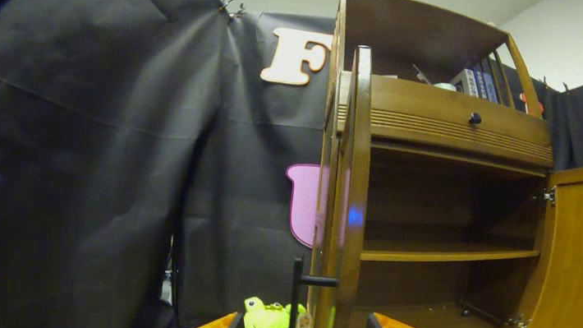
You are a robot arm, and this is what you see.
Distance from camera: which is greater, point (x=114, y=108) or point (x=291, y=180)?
Point (x=291, y=180), by depth.
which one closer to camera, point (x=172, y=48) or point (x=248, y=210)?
It's point (x=172, y=48).
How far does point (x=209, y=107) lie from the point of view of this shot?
75.1 cm, roughly.
